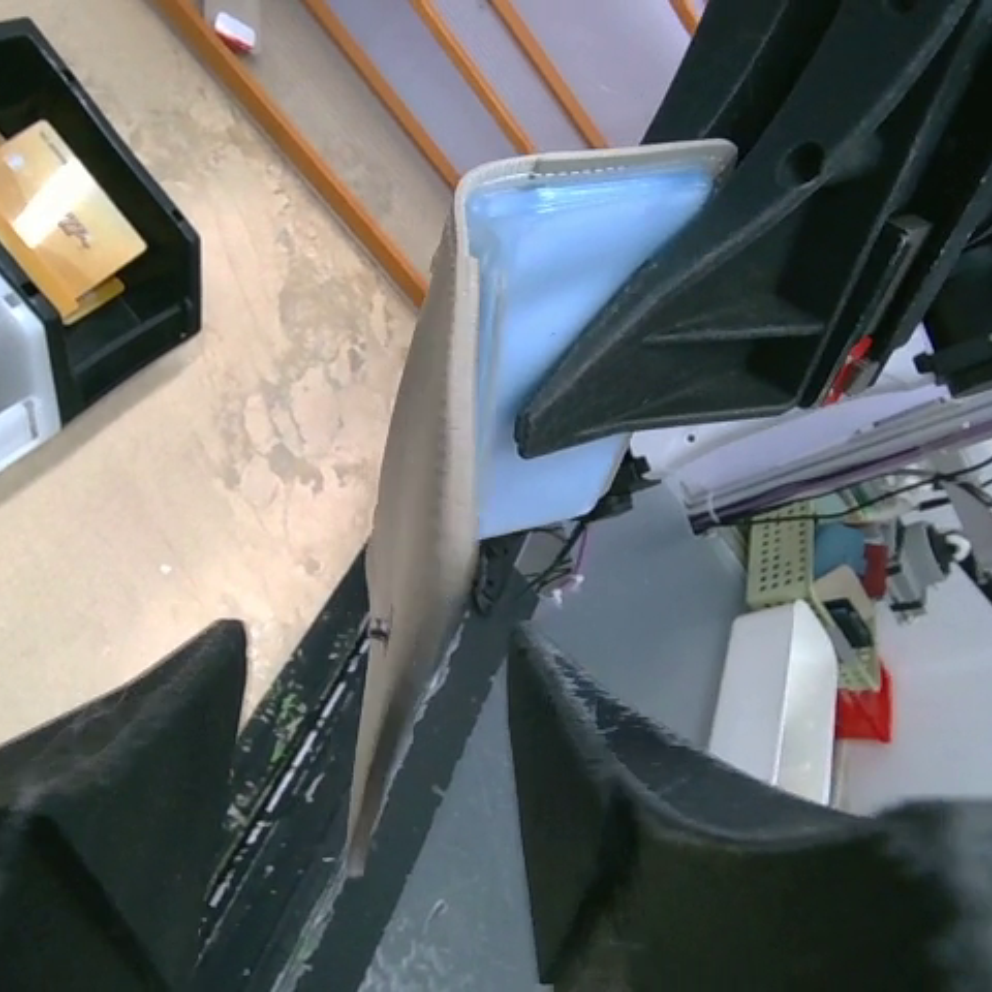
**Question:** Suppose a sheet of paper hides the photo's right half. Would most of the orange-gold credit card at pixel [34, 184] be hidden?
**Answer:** No.

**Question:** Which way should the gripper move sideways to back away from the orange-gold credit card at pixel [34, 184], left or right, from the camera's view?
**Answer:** Right.

